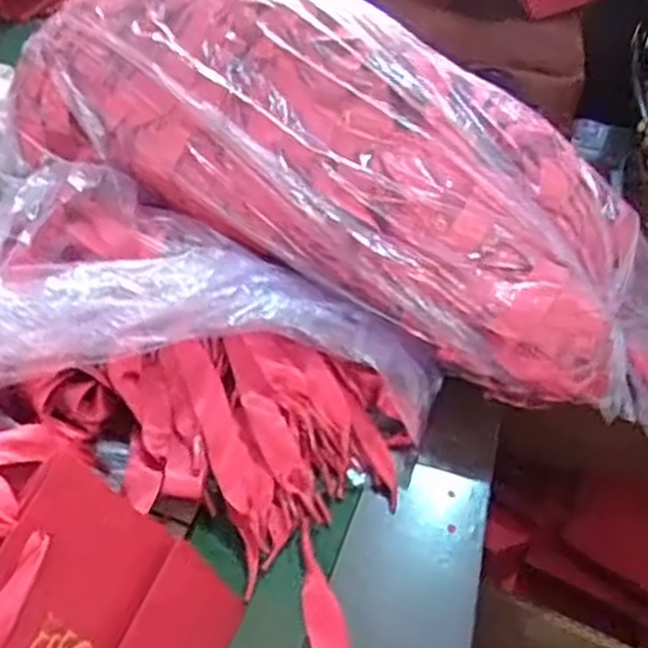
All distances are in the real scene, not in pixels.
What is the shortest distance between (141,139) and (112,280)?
0.14 metres

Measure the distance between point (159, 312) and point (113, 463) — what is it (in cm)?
9.0

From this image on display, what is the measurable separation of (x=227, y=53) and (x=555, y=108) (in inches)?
15.80

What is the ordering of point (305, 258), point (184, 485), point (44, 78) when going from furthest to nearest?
point (44, 78) → point (305, 258) → point (184, 485)

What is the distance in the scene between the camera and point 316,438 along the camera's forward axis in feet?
1.56

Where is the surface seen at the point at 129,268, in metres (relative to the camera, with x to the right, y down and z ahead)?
(-0.111, -0.032, 0.456)

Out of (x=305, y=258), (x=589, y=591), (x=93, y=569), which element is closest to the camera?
(x=93, y=569)

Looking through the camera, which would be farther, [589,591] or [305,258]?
[589,591]

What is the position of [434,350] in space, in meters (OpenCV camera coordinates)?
(0.068, 0.016, 0.492)

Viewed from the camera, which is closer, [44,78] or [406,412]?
[406,412]

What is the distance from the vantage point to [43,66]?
57.1cm

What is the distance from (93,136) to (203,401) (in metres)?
0.22

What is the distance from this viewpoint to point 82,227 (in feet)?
1.68

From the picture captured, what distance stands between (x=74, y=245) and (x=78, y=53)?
0.517ft

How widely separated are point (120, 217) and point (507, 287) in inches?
9.82

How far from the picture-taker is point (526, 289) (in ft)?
1.52

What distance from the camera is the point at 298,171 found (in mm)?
494

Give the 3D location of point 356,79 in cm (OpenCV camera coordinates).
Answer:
(2.2, -16.2, 52.0)

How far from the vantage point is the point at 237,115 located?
1.688 feet

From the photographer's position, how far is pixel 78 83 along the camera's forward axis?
558 millimetres

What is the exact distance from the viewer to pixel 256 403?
1.550 ft

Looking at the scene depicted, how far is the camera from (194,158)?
0.52 meters

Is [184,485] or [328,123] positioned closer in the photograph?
[184,485]
